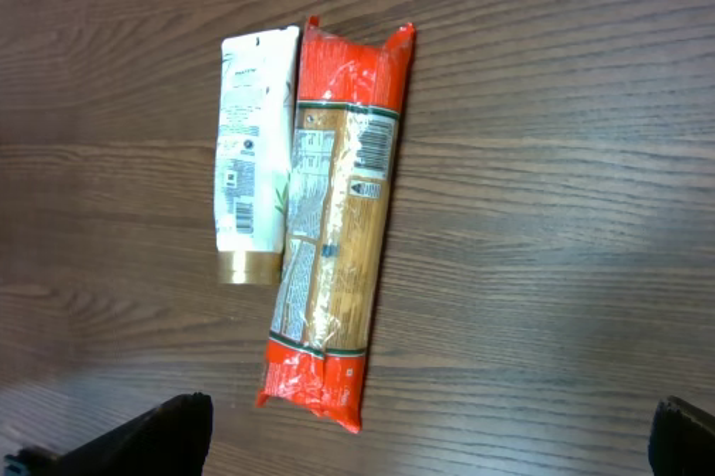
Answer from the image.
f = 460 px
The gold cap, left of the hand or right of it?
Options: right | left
left
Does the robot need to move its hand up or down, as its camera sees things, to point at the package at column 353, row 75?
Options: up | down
up
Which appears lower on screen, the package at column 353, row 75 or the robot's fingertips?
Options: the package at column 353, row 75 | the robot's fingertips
the robot's fingertips
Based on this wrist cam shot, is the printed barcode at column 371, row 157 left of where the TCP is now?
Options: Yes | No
Yes
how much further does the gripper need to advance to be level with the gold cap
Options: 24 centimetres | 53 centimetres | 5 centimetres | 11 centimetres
24 centimetres
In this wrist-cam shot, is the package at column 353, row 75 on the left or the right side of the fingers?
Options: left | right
left
